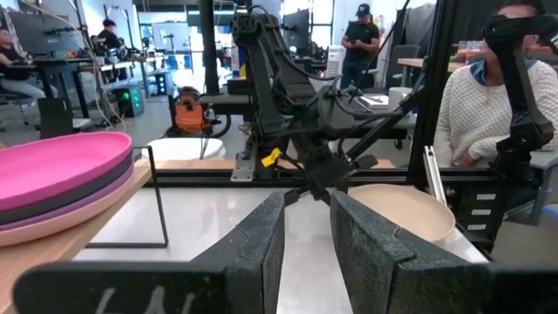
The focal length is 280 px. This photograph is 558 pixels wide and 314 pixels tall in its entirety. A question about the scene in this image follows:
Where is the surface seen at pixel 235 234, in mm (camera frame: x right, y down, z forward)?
(-12, 19, 72)

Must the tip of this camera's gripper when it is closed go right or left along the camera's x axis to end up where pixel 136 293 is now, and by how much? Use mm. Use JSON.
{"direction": "left", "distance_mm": 28}

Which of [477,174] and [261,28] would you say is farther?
[477,174]

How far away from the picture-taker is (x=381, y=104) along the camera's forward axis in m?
1.104

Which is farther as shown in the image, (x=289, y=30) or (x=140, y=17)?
(x=140, y=17)

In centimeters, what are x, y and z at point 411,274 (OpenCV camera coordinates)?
(2.4, 2.1, 5.2)

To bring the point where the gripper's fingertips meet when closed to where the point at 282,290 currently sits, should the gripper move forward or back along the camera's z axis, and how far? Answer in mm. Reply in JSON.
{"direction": "forward", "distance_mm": 276}

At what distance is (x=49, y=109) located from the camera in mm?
3087

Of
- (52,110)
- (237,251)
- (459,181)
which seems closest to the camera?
(237,251)

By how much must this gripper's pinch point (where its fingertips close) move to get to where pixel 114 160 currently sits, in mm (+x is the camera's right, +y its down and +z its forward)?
(-179, -19, 175)

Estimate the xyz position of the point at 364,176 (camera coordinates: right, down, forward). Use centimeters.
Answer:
(20.3, 4.1, 69.2)

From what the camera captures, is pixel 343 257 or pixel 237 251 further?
pixel 343 257

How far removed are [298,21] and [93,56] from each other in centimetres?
243.2

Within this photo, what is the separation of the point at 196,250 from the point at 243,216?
0.117 meters

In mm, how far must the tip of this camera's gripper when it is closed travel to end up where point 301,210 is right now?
467

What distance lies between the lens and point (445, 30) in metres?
0.537

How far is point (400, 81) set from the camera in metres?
2.801

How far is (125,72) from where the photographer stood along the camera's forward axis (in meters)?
4.011

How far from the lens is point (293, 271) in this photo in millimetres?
417

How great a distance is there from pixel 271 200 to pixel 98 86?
4.121 m

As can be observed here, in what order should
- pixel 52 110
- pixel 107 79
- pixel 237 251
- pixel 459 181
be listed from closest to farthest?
pixel 237 251 → pixel 459 181 → pixel 52 110 → pixel 107 79

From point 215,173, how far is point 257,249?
654mm

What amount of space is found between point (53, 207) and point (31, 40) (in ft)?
12.710

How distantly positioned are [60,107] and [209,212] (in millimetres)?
3512

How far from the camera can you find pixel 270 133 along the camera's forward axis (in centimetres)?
61.8

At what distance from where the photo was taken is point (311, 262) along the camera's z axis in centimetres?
43.5

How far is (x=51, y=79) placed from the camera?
3157mm
